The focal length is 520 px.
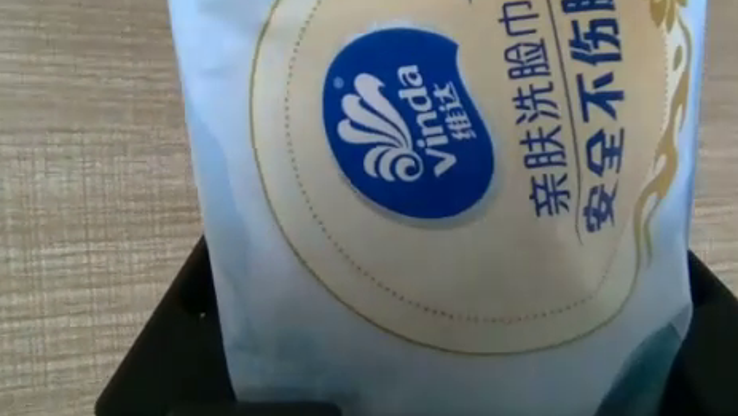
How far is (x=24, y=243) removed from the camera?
0.532 feet

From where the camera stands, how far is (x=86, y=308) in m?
0.168

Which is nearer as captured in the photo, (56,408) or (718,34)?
(56,408)

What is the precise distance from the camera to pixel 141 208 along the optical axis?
0.170 metres

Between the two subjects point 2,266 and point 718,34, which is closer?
point 2,266

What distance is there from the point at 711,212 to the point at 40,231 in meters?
0.258

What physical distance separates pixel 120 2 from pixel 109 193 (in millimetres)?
61

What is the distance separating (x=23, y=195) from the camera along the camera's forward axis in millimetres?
161

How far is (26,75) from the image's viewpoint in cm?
15.8

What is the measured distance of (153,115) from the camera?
0.168 metres

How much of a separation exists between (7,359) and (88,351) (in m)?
0.023

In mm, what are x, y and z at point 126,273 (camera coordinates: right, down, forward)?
(-78, 21, 170)

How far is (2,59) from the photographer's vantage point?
0.512 ft

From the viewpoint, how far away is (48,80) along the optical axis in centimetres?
16.0

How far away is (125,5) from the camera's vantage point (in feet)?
0.536

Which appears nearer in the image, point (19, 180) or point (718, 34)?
point (19, 180)

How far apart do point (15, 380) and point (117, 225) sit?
0.056 m

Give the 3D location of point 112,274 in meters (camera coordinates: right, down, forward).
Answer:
(-0.082, 0.021, 0.169)

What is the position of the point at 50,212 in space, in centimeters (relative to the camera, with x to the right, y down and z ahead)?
(-9.9, 0.1, 16.3)

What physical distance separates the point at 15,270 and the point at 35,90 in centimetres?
5.6
